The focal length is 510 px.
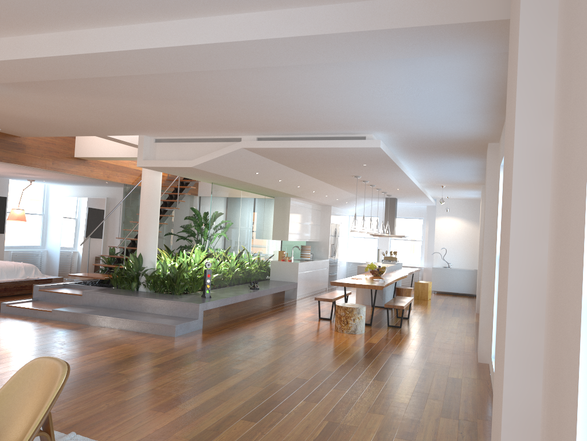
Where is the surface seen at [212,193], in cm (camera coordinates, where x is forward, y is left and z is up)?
(892, 141, 47)

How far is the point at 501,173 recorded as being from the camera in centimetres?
568

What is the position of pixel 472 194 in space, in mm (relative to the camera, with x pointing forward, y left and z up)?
(13076, -4593, 656)

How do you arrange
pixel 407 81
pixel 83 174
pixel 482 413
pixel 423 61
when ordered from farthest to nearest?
1. pixel 83 174
2. pixel 482 413
3. pixel 407 81
4. pixel 423 61

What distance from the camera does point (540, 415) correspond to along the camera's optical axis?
1778mm

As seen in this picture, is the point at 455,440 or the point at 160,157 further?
the point at 160,157

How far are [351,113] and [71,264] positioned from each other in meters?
9.95

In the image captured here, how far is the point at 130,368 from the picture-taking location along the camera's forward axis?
512 cm

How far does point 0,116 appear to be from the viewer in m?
6.35

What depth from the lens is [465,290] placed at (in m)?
14.1

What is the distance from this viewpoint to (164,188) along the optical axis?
11.6m

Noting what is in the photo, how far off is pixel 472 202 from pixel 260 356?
10419mm

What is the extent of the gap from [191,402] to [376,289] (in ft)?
15.6

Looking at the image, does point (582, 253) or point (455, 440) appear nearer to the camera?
point (582, 253)

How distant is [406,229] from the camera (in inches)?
621

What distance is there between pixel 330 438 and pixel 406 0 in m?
2.92

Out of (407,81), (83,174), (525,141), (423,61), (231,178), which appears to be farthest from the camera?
(83,174)

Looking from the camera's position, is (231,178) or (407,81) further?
(231,178)

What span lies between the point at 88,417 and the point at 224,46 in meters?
2.84

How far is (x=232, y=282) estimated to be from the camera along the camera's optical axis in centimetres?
981

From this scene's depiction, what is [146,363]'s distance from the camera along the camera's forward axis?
534 centimetres

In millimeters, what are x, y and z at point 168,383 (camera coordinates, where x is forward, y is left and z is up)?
(4701, 1153, -1508)

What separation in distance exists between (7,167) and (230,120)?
5.60 metres
